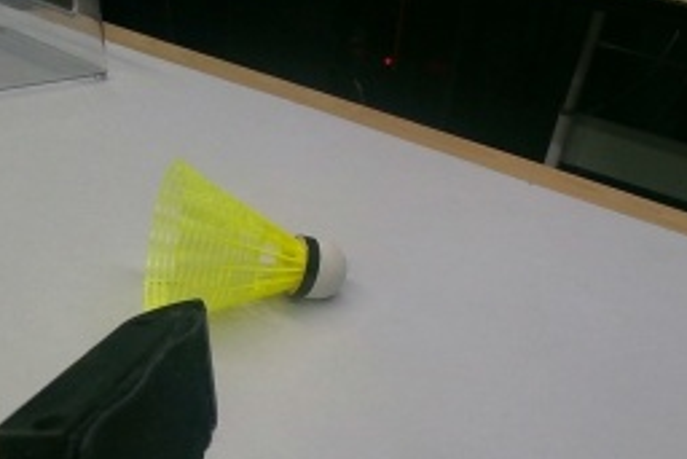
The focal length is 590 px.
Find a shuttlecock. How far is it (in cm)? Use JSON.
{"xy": [226, 259], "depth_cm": 22.5}
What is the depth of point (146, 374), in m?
0.069
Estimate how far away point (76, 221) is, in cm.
28.2
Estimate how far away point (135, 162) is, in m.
0.343
